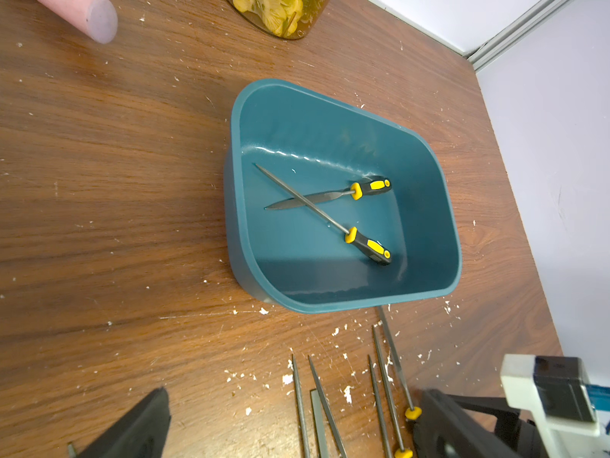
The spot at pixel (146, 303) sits 7 in from the camera.
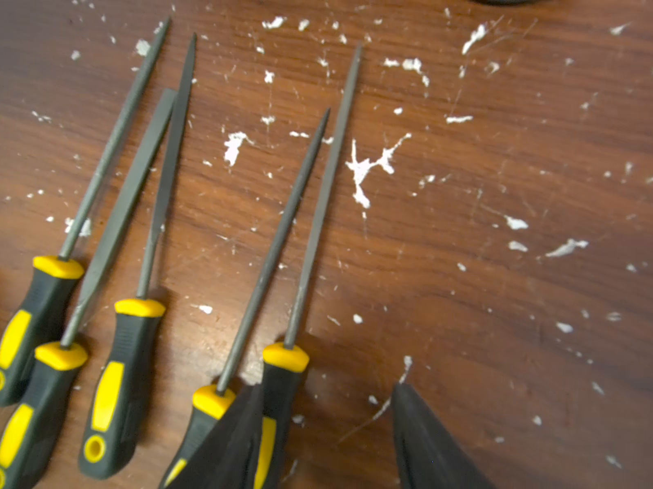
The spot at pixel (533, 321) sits 4 in from the camera.
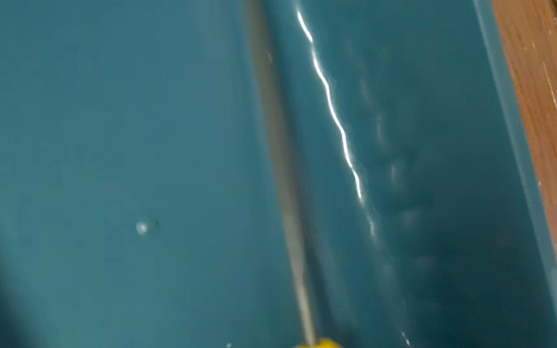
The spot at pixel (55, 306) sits 5 in from the camera.
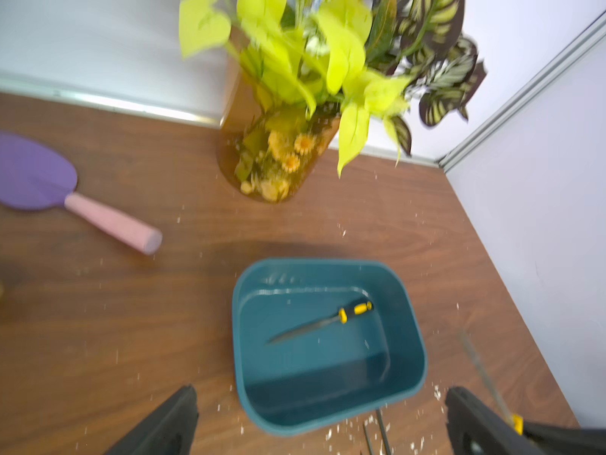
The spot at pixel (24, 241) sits 11 in from the camera.
